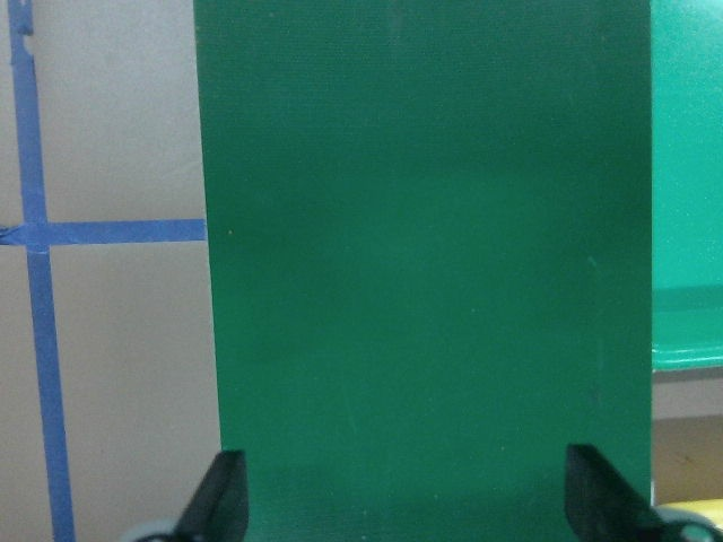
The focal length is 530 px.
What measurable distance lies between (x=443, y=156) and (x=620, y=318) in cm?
8.1

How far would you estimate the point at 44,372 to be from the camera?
0.241 meters

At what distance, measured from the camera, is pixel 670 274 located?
25.0 centimetres

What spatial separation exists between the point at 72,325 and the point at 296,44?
0.165 metres

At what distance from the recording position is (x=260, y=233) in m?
0.170

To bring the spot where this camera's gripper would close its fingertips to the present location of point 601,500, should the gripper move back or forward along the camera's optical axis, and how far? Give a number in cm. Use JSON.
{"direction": "back", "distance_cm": 3.7}

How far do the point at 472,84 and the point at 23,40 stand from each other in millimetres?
199

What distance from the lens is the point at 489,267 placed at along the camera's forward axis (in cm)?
17.5

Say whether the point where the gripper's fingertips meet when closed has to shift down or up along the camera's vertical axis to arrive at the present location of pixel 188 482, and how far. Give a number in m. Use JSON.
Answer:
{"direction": "down", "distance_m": 0.043}

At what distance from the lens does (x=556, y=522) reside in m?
0.183

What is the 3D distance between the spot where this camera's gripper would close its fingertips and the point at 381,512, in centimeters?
3.3

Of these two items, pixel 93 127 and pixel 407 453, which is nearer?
pixel 407 453

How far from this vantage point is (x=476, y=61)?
0.560 ft

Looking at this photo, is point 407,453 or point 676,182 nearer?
point 407,453

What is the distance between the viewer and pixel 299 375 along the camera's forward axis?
0.175m

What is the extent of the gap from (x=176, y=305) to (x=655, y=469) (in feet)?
0.807

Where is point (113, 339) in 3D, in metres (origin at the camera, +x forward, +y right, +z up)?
(0.241, -0.115, -0.031)

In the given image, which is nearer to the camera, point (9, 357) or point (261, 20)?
point (261, 20)

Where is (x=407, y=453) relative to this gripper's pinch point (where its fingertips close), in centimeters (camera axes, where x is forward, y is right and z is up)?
(1.9, 0.3, -0.4)

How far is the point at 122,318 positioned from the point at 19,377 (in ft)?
0.180

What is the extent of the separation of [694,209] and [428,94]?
158 mm

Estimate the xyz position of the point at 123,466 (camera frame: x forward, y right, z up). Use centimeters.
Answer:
(24.6, -11.3, -9.2)

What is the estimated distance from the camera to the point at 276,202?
170 millimetres

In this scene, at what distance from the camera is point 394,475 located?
0.588 feet

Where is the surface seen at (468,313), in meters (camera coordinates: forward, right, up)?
(0.176, 0.035, -0.014)
